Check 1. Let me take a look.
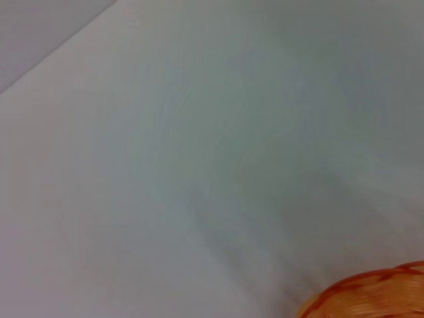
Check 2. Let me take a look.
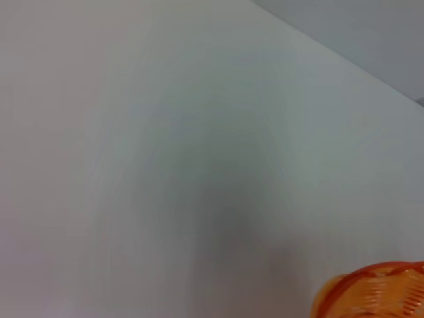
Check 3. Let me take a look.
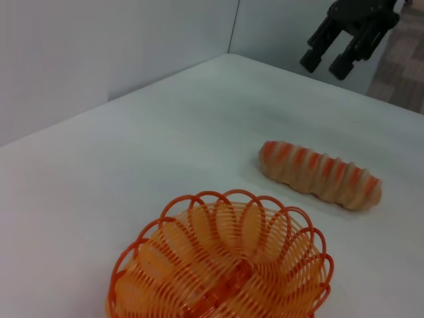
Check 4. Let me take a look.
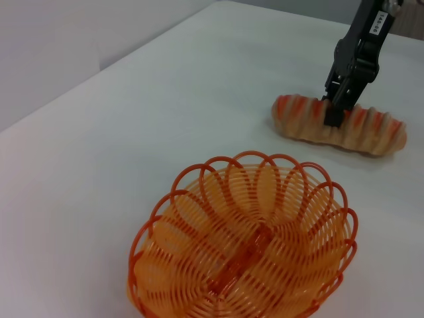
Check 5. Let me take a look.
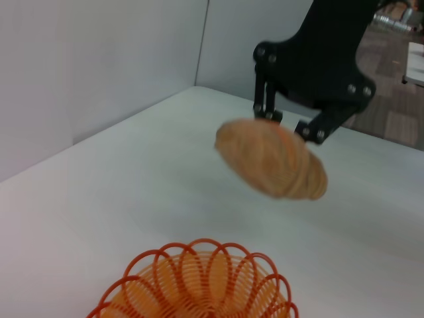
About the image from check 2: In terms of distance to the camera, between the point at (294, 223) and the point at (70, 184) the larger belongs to the point at (294, 223).
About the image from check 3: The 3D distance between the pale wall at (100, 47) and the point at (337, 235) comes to 35.4 centimeters.
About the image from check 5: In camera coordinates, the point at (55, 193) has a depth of 46.0 centimeters.
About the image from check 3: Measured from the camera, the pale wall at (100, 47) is 50.4 centimeters away.
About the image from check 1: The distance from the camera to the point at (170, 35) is 29.3 centimeters.
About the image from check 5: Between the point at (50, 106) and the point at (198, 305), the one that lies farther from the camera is the point at (50, 106).
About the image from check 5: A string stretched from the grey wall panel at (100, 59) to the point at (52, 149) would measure 13.5 centimeters.
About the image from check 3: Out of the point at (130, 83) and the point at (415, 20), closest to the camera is the point at (130, 83).
